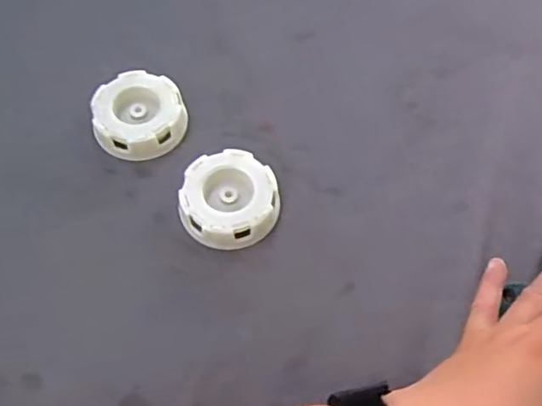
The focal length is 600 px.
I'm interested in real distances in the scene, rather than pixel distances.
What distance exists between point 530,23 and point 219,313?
357mm

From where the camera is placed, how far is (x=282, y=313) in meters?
0.37

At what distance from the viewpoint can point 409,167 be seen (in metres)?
0.42

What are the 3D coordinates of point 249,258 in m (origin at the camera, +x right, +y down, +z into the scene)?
(-0.014, 0.037, 0.394)

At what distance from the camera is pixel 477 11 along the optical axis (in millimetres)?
507

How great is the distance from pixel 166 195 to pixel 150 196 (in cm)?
1.2

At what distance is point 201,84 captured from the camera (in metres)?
0.46

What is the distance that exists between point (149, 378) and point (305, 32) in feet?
0.97

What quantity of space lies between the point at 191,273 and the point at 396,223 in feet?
0.46

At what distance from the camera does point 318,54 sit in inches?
18.82

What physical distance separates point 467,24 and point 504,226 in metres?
0.19

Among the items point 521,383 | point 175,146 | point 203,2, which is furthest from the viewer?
point 203,2

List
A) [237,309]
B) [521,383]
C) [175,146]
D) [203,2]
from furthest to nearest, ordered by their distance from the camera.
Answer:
[203,2] → [175,146] → [237,309] → [521,383]

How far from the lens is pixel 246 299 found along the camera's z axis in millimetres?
380

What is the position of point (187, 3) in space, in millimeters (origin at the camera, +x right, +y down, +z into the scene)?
(-69, -165, 497)

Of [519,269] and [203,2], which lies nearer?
[519,269]

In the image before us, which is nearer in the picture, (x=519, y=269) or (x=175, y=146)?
(x=519, y=269)

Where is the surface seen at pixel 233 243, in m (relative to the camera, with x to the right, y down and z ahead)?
(-0.024, 0.026, 0.386)

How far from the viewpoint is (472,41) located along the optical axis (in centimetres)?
48.5

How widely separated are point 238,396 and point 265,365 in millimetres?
24

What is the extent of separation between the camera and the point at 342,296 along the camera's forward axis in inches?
14.88

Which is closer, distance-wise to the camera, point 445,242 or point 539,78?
point 445,242

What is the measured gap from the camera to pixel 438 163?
0.42 metres
